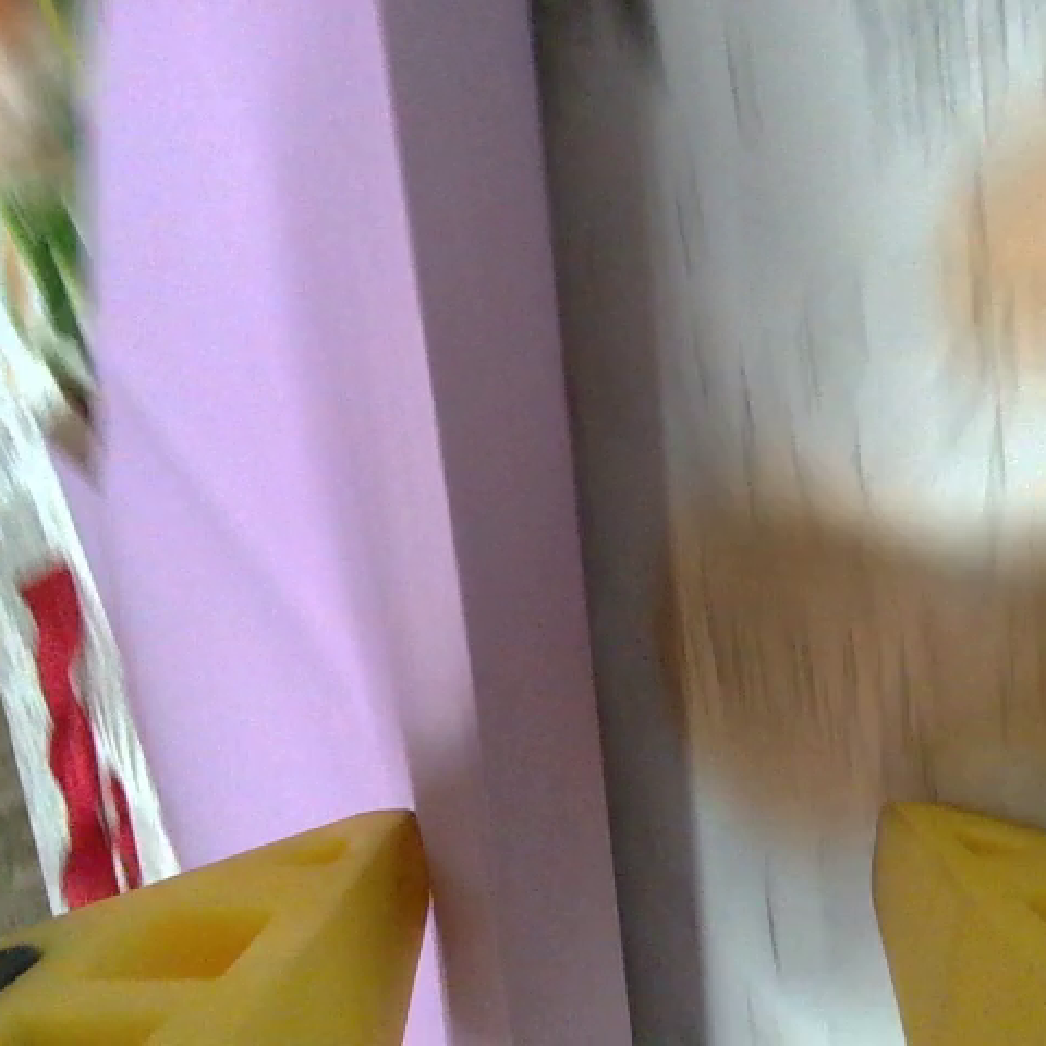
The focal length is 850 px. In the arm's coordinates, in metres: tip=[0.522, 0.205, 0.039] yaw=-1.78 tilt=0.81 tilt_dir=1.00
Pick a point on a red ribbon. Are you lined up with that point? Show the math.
Red ribbon: at (99, 833)
Spot straight below the gripper: (761, 782)
Gap right in the picture: about -0.378 m
Gap up in the picture: about -0.157 m
Picture right, in the arm's axes = (cos(yaw), sin(yaw)) = (cos(-1.78), sin(-1.78)) = (-0.208, -0.978)
Picture up, in the arm's axes = (-sin(yaw), cos(yaw)) = (0.978, -0.208)
Move = gap right * picture right + gap up * picture up = -0.378 * (-0.208, -0.978) + (-0.157) * (0.978, -0.208) = (-0.075, 0.402) m
New position = tip + move = (0.522, 0.205) + (-0.075, 0.402) = (0.447, 0.607) m
Length of the move = sqrt((-0.075)^2 + 0.402^2) = 0.409 m
Lined up (within 0.02 m)? 0.409 >= 0.02, so no
